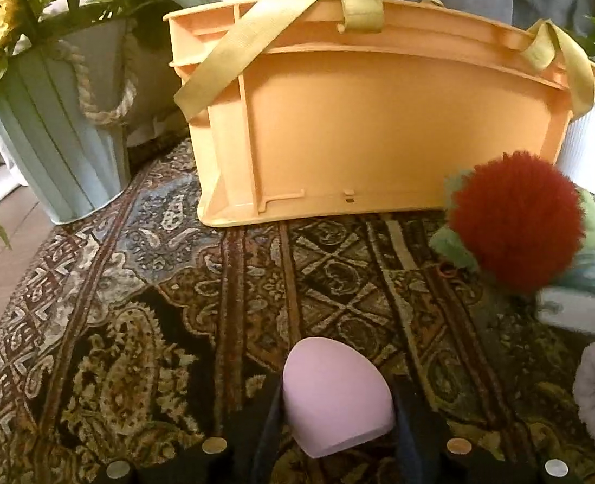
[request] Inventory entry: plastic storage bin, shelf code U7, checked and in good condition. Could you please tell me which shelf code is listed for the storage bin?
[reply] The listed shelf code is U7.
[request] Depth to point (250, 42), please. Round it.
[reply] The depth is 14 cm.
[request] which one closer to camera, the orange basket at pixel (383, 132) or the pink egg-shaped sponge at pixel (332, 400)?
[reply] It's the pink egg-shaped sponge.
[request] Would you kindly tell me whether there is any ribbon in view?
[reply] Yes, there is.
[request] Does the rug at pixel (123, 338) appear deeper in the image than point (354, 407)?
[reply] Yep.
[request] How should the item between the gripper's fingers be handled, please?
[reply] Gently, without squeezing too hard.
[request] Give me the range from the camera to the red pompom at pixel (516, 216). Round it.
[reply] 14 cm or so.
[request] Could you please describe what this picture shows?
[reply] A gripper holds a pink, rounded object above a patterned rug, with an orange plastic bin, a fluffy red ball and a pale bucket-like container nearby.
